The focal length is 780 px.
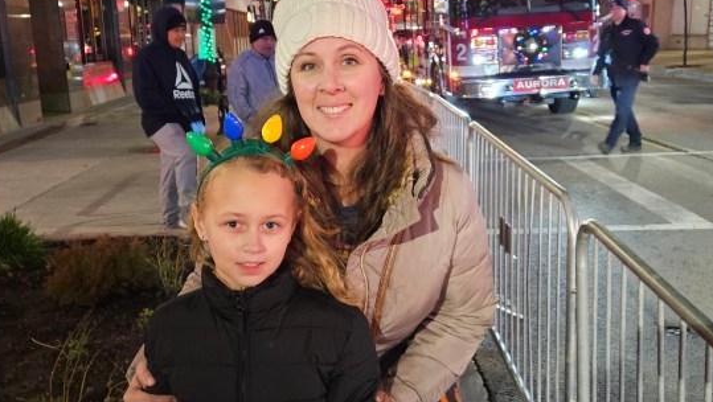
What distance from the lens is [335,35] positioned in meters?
2.22

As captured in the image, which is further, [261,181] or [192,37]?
[192,37]

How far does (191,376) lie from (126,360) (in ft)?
8.67

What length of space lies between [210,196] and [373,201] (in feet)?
1.59

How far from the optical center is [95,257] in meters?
5.32

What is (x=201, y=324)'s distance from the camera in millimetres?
1938

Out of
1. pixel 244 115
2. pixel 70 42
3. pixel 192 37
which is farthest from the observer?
pixel 192 37

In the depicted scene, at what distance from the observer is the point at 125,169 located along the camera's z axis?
35.3ft

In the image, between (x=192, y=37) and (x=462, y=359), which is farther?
(x=192, y=37)

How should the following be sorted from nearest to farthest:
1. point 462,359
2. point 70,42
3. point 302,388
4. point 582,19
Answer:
point 302,388 < point 462,359 < point 582,19 < point 70,42

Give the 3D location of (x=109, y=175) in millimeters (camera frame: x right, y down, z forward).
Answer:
(-3283, -343, 10397)

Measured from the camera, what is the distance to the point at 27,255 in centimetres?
607

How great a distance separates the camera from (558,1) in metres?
14.4

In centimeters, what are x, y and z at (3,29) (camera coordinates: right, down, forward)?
(-656, -319, 1456)

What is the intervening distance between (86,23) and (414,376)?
63.8 ft

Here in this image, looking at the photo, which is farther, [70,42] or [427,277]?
[70,42]

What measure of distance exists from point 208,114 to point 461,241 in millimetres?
15731

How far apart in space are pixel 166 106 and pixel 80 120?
10.4 metres

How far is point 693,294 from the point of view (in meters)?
5.57

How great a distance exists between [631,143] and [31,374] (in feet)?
30.5

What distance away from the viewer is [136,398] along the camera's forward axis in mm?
2063

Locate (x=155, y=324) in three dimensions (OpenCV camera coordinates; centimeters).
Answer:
(-51, 31, 199)

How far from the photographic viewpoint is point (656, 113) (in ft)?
50.6
